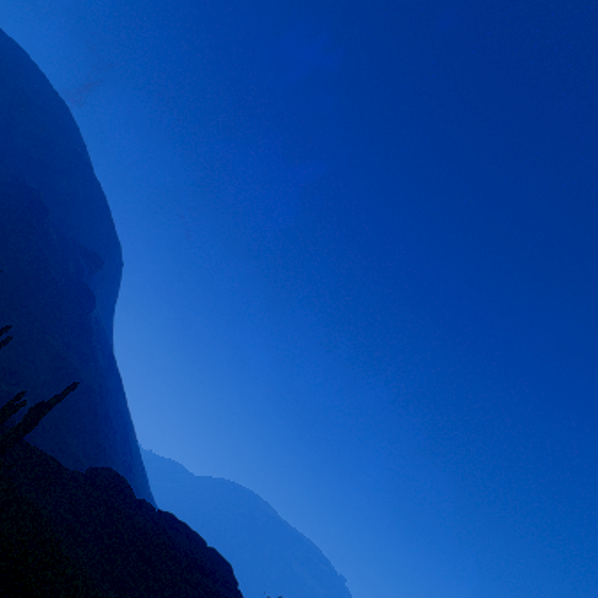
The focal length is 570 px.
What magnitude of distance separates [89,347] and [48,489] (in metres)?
50.6

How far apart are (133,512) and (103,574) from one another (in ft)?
19.5

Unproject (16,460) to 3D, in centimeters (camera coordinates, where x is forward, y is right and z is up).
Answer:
(2775, -1382, -784)

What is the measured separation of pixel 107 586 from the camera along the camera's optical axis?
76.0 feet

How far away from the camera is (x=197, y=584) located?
30.1 metres

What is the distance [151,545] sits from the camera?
1146 inches

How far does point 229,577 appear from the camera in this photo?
33771 millimetres

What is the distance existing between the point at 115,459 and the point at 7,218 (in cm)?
3398

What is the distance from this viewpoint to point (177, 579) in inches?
1159

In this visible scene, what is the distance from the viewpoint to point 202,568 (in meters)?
31.7

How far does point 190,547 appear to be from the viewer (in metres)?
32.9

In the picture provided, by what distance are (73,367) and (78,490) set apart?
36853 millimetres

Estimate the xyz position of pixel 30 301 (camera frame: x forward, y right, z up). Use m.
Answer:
(66.42, -32.02, -0.20)

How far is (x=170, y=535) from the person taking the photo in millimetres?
30842

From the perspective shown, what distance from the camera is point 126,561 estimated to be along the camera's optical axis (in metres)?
28.3

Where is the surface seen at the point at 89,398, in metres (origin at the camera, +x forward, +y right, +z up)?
(68.01, -25.27, -11.84)

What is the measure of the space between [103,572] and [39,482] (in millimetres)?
5613
